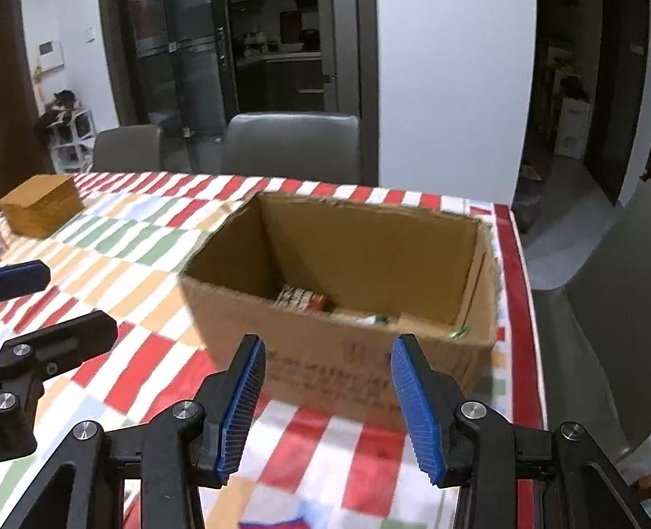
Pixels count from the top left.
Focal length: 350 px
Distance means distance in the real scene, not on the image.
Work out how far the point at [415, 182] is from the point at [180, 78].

About 1.33 m.

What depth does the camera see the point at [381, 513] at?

About 0.23 m.

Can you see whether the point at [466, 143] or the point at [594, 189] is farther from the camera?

The point at [594, 189].

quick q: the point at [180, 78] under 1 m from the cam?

No.

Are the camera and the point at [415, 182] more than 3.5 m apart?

No.

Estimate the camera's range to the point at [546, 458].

About 0.06 m.

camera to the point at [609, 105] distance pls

About 2.03 m.

